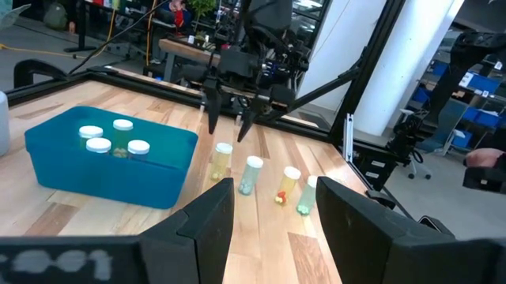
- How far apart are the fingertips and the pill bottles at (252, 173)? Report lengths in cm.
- From the fingertips, the distance to the pill bottles at (252, 173) comes to 30.0 cm.
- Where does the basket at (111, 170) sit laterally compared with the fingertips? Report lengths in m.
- For the fingers to line up with the basket at (111, 170), the hand should shift 0.181 m left.
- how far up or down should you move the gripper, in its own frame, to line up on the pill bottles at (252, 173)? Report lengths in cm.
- In the gripper's own frame, the vertical correction needed to align with the pill bottles at (252, 173) is 12.8 cm down.
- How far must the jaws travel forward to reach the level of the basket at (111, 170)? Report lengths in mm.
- The forward distance from the fingertips along the gripper's axis to the basket at (111, 170) is 176 mm.
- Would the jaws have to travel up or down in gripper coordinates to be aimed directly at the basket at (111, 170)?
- For pointing at the basket at (111, 170), the required vertical shift in the gripper frame is down.
